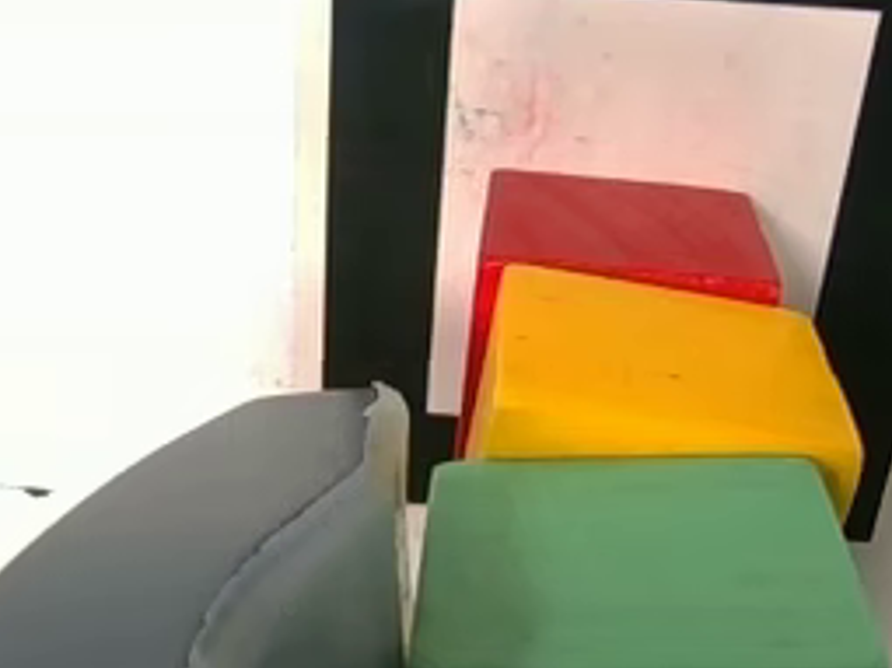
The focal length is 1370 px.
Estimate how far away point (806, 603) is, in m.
0.121
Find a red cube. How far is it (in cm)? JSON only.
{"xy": [613, 229], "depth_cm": 19.3}
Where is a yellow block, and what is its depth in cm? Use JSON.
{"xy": [606, 368], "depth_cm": 15.5}
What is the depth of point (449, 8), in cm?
20.0
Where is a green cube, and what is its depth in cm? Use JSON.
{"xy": [645, 666], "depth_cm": 11.5}
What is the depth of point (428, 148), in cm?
21.1
